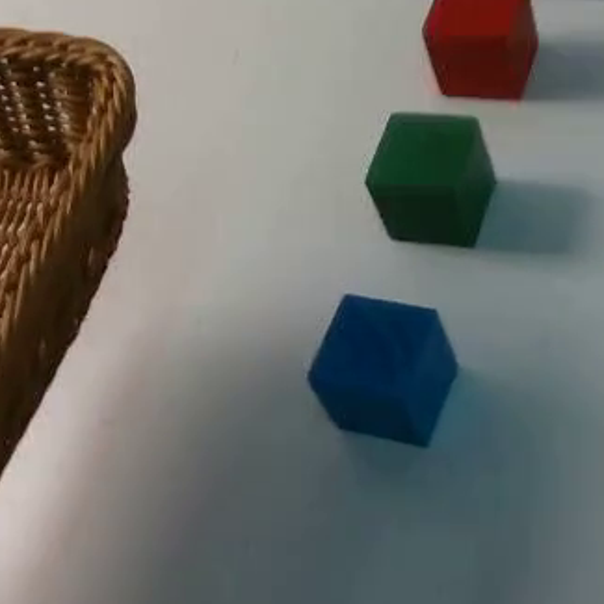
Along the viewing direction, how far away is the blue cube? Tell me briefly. Its depth is about 20 inches.
